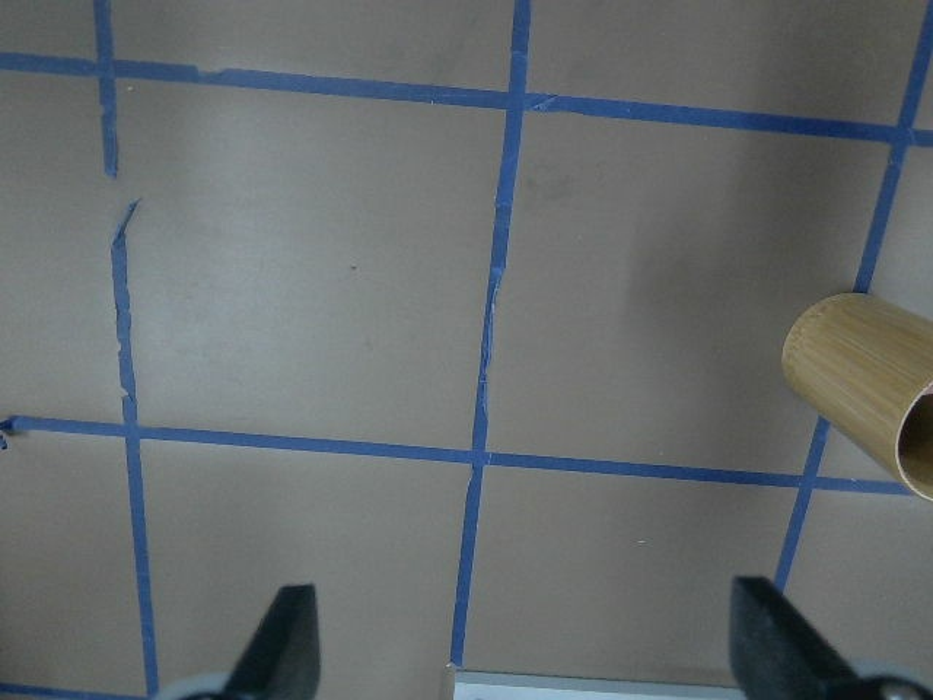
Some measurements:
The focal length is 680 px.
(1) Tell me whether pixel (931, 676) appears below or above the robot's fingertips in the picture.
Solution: below
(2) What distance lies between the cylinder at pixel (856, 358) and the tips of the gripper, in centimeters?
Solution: 31.0 centimeters
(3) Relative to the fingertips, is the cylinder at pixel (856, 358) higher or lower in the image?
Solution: higher
